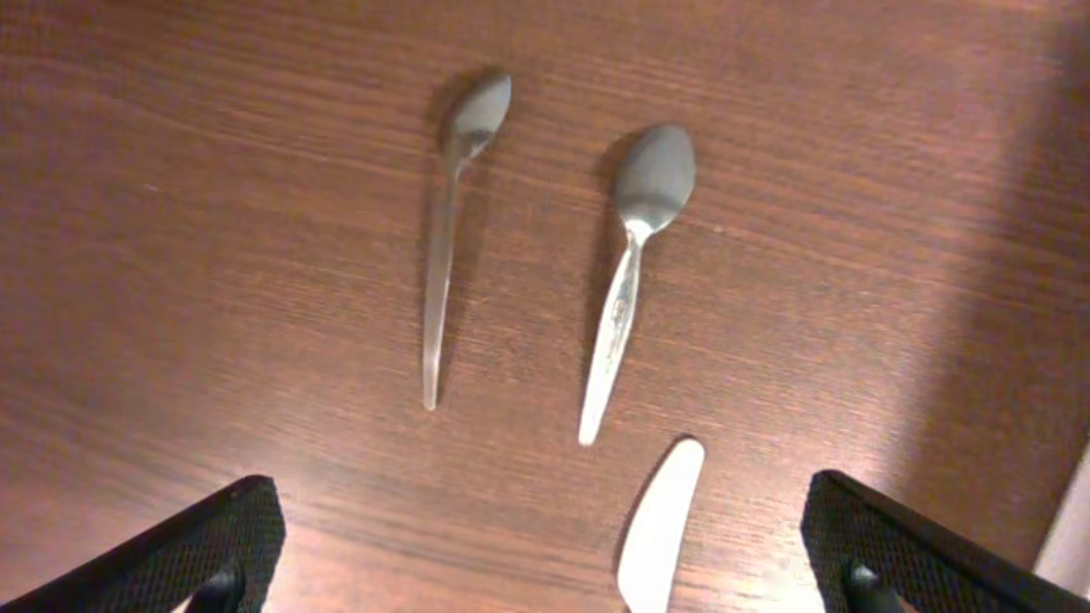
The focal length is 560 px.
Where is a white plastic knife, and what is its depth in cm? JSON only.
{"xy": [656, 542], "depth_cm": 23.9}
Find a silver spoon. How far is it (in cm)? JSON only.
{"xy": [622, 290], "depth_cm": 22.3}
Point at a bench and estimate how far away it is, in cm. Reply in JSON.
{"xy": [205, 205], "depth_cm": 23.1}
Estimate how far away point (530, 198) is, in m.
0.220
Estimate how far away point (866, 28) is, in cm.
20.8
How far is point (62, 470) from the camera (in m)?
0.255
